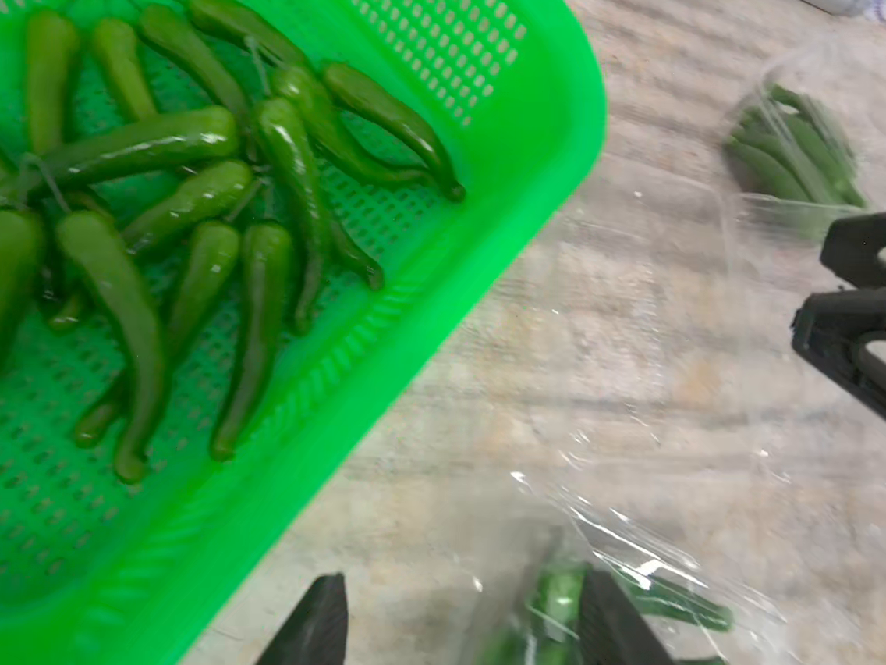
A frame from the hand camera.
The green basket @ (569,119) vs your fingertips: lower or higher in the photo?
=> In the photo, the green basket @ (569,119) appears higher than the fingertips.
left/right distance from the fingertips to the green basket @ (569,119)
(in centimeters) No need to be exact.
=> My estimate is 5 centimeters to the right.
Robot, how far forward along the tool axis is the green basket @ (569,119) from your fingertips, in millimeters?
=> 205 millimeters or so.
